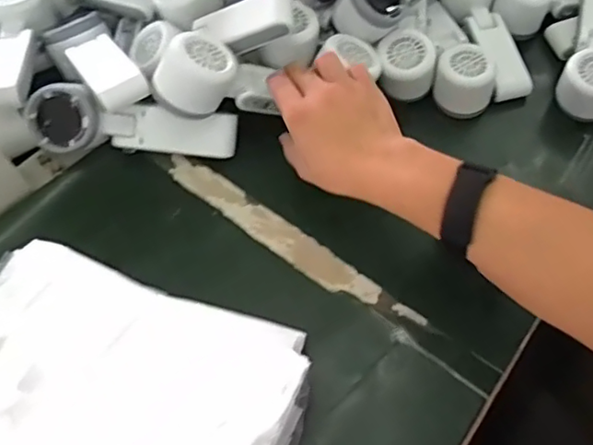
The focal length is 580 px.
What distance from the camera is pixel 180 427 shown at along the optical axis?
1.326 feet

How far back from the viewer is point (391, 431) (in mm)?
432

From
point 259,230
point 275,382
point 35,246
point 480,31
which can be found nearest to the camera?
point 275,382

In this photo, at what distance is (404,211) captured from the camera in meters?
0.413

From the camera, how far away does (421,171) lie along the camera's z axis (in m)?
0.410

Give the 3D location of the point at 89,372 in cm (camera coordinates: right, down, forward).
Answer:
(-13.1, 9.6, 42.5)

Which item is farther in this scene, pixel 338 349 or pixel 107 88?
pixel 107 88

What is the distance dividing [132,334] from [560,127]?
43.6cm

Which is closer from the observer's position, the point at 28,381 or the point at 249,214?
the point at 28,381

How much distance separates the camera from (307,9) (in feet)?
1.756

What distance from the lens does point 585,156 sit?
53.0 cm

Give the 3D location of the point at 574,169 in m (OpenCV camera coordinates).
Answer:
(0.268, -0.051, 0.525)

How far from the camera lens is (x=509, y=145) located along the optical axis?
541 millimetres

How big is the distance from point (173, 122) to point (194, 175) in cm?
5.1

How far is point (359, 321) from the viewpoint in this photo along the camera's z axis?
0.459m

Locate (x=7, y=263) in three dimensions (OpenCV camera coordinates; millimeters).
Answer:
(-202, 26, 465)

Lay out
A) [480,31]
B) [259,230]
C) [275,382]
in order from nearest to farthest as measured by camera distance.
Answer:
1. [275,382]
2. [259,230]
3. [480,31]

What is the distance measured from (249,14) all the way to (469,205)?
10.50 inches

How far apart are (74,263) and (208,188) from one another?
0.428 feet

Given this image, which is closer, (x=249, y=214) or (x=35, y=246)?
(x=35, y=246)

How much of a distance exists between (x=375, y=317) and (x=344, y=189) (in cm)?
10.5

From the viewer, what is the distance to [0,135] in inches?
21.14

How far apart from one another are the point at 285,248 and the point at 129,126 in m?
0.177
